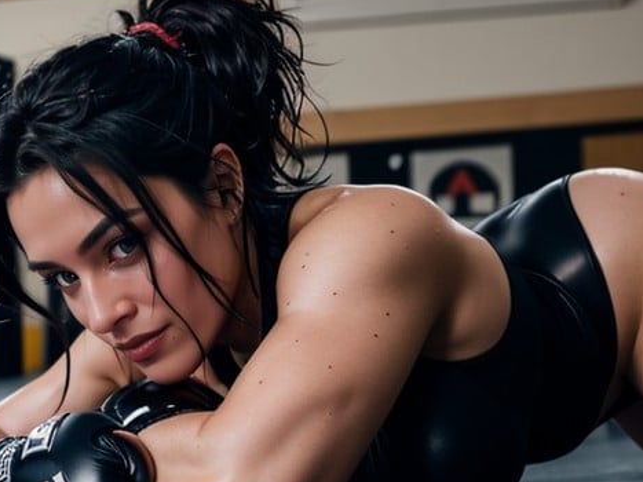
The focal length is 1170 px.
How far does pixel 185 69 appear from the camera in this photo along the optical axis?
114cm

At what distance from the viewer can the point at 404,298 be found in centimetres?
109

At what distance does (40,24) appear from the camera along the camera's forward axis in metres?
6.65

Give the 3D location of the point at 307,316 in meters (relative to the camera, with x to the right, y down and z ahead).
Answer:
(-0.01, 0.07, 1.05)

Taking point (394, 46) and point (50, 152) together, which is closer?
point (50, 152)

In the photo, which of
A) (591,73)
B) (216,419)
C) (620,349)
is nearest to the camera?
(216,419)

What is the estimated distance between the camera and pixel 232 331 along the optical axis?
125 centimetres

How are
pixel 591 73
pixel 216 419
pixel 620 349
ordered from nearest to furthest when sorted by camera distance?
pixel 216 419, pixel 620 349, pixel 591 73

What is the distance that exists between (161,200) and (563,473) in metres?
0.99

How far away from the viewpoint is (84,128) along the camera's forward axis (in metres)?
1.08

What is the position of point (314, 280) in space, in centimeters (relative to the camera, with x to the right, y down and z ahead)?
(-1, 4, 107)

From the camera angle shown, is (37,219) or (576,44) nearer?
(37,219)

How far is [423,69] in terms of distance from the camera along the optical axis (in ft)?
20.4

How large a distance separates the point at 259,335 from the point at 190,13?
0.34 metres

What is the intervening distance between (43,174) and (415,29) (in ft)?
17.4

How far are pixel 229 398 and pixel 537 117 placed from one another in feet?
17.0

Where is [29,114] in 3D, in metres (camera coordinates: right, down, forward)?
(-0.28, -0.12, 1.12)

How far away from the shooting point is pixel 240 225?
1.17 m

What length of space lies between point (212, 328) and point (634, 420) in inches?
27.5

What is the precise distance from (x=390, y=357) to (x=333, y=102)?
211 inches

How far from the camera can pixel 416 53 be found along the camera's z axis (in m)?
6.24

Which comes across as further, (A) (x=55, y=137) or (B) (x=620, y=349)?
(B) (x=620, y=349)

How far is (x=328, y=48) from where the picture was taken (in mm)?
6289
